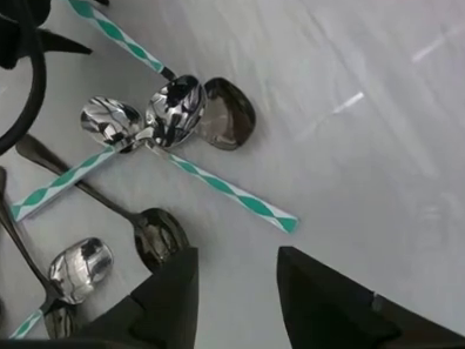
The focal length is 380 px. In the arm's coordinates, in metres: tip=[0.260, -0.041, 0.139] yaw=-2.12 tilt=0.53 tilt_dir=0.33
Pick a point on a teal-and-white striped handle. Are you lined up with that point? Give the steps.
Teal-and-white striped handle: at (264, 210)
Where the gripper would land: (311, 219)
Error right in the picture ≈ -0.028 m
Error up in the picture ≈ 0.005 m
Picture right, in the arm's axes = (cos(yaw), sin(yaw)) = (cos(-2.12), sin(-2.12)) = (-0.522, -0.853)
Picture up, in the arm's axes = (-sin(yaw), cos(yaw)) = (0.853, -0.522)
Move = error right × picture right + error up × picture up = -0.028 × (-0.522, -0.853) + 0.005 × (0.853, -0.522) = (0.019, 0.021) m
Goal = tip + move = (0.260, -0.041) + (0.019, 0.021) = (0.279, -0.020) m
Distance to move = √(0.019² + 0.021²) = 0.028 m
Lined up (within 0.02 m)? 0.028 ≥ 0.02, so no
